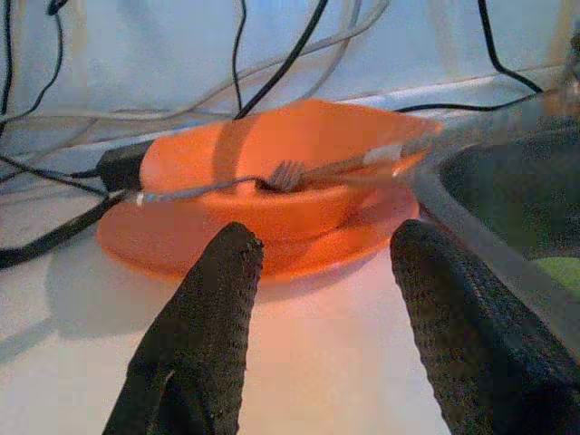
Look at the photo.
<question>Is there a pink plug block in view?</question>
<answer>no</answer>
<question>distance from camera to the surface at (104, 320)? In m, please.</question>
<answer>roughly 0.207 m</answer>
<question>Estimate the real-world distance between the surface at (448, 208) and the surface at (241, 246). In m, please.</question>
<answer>roughly 0.208 m</answer>
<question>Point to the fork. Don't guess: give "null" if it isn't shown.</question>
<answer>(300, 169)</answer>
